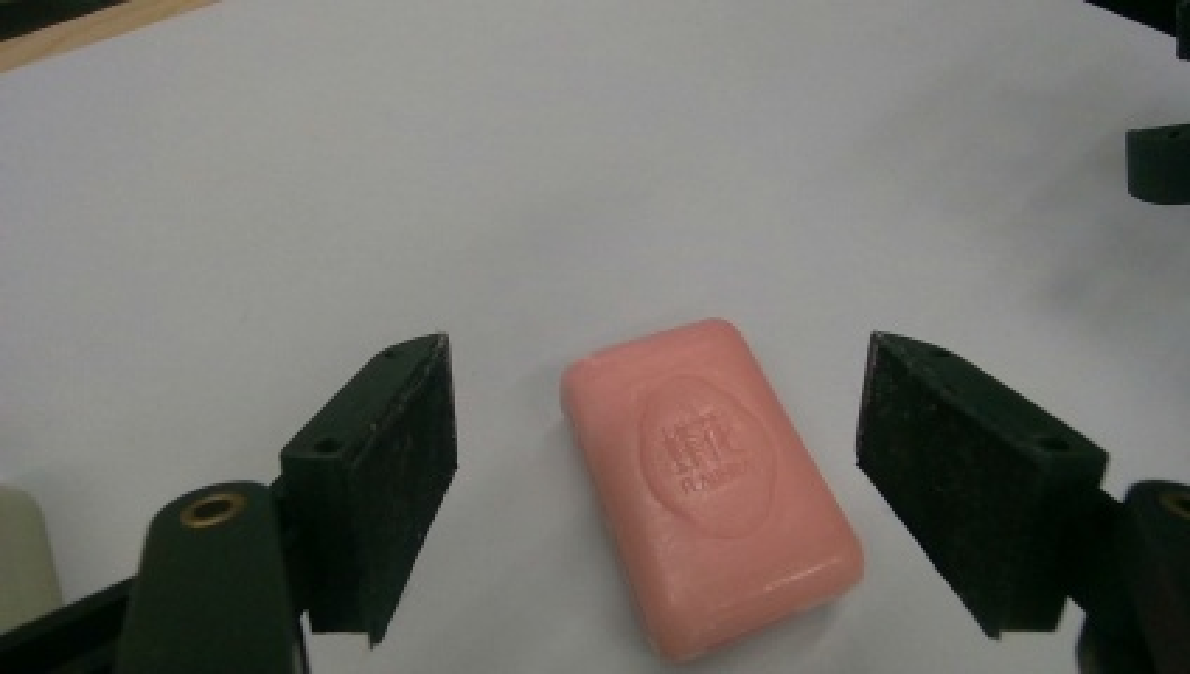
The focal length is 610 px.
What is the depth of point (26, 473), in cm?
17.1
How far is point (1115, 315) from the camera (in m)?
0.20
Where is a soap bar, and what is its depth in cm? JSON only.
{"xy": [736, 543], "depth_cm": 13.7}
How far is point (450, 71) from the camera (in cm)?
27.3
